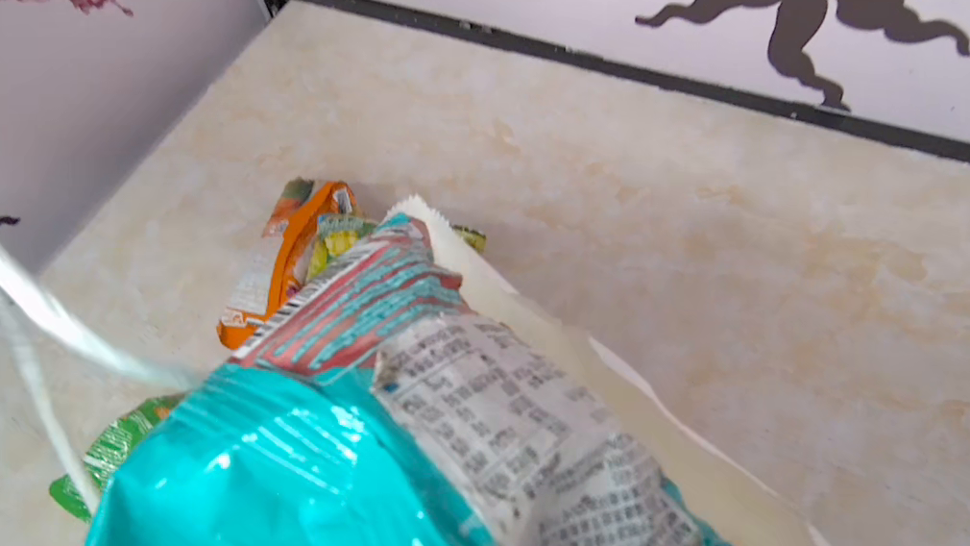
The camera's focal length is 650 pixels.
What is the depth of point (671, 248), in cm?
50.5
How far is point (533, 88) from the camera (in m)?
0.62
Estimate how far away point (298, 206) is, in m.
0.54
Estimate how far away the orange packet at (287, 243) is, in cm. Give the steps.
True size ≈ 15.5 cm
Edges: (220, 340), (331, 181)
Size in the image = √((331 − 220)² + (340 − 181)²) = 194 px
Distance from the camera = focal length × true size ÷ size in the image = 650 × 15.5 ÷ 194 = 51.9 cm
